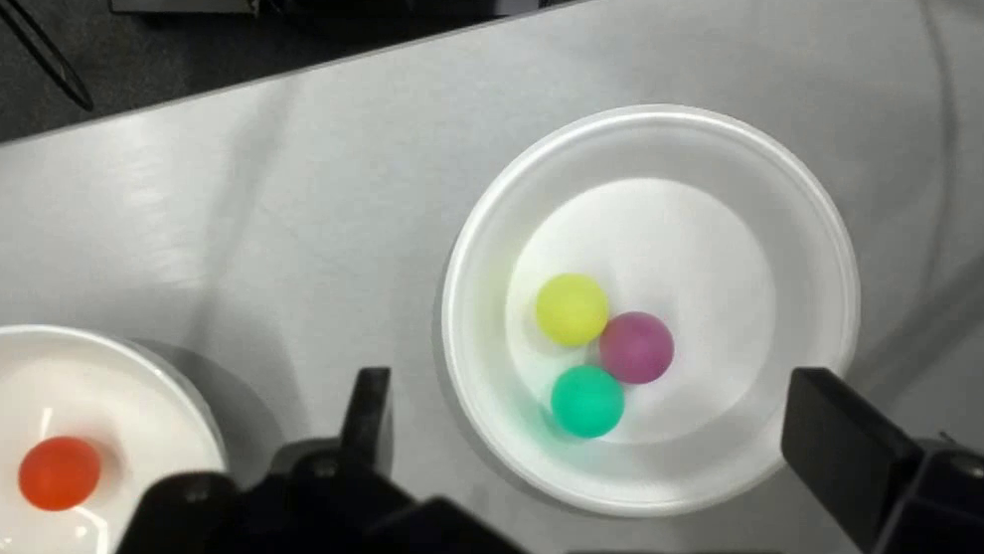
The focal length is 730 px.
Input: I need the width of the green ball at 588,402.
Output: about 3.9 cm
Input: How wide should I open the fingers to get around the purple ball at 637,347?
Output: about 3.9 cm
